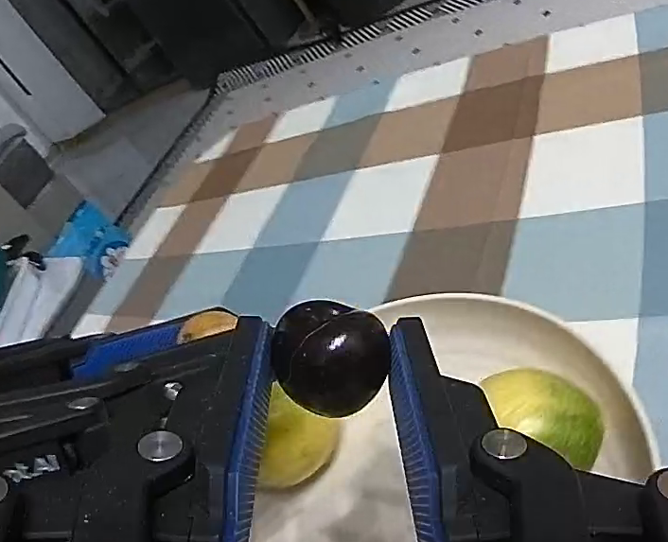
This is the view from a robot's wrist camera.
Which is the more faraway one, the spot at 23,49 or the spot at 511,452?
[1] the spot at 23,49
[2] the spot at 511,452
1

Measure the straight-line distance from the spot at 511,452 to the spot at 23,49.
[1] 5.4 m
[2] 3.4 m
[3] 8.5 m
2

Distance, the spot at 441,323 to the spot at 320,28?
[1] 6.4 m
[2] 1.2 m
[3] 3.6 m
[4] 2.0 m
4

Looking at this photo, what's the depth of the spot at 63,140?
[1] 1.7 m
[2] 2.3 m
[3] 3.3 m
3

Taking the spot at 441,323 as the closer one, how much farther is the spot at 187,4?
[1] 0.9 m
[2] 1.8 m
2

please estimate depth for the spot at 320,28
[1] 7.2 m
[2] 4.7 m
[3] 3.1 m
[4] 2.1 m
4

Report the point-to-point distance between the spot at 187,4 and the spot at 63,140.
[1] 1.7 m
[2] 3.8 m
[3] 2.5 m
1

